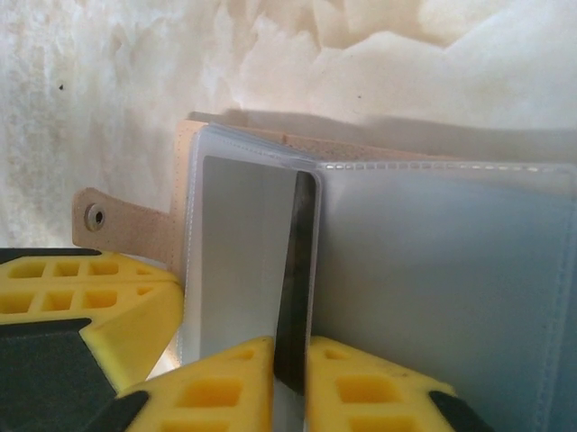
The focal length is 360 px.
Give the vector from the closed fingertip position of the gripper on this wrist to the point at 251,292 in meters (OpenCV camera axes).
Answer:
(-0.012, -0.014, 0.012)

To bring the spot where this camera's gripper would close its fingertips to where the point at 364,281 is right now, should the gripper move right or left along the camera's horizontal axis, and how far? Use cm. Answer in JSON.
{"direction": "right", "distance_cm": 1.7}

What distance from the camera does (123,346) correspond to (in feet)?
0.367

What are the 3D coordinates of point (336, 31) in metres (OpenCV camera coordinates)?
(0.013, -0.049, 0.092)

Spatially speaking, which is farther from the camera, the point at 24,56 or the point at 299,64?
the point at 24,56

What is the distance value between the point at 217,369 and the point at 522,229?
0.064 m

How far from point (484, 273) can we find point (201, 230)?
8.8 cm

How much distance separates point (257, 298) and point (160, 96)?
4.07 inches

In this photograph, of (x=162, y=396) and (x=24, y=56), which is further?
(x=24, y=56)

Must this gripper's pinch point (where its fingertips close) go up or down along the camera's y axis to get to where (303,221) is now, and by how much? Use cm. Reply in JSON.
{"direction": "up", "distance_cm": 3.5}

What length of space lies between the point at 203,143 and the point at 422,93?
7.3cm

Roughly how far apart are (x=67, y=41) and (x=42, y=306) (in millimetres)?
197

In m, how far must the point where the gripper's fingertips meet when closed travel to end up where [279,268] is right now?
0.023

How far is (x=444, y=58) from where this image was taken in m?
0.075

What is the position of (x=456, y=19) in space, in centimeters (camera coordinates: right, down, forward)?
(3.5, -4.2, 7.3)

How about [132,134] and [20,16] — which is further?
[20,16]

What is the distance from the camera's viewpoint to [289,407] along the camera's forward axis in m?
0.092

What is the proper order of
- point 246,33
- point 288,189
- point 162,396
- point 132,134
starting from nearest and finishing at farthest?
point 162,396
point 288,189
point 246,33
point 132,134

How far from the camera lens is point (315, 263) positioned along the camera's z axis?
0.087 meters

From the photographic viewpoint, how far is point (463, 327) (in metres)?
0.069

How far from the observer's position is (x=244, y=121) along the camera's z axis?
11.9 centimetres

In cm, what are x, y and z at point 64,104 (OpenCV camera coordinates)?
(-15.2, -7.8, 23.8)

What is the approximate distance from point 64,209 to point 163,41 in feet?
0.543

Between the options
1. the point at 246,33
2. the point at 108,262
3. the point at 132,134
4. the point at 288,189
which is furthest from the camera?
the point at 132,134

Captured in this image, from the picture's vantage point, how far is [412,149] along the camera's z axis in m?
0.081

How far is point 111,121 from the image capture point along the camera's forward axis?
19.0cm

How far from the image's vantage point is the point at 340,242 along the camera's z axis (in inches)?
3.33
